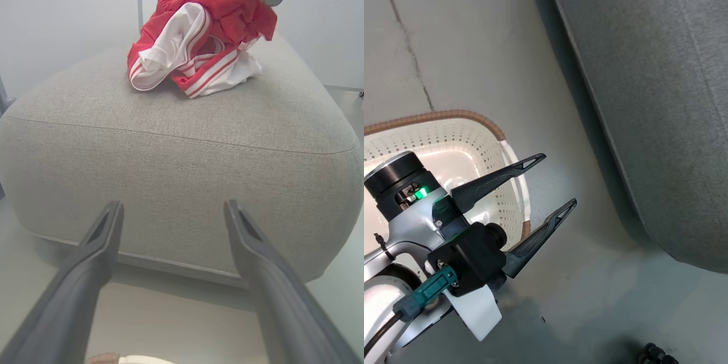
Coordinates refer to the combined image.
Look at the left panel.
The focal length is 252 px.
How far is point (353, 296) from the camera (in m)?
0.51
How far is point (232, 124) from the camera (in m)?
0.31
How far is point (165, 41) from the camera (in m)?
0.31
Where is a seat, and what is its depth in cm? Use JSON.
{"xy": [179, 163], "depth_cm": 31.4}
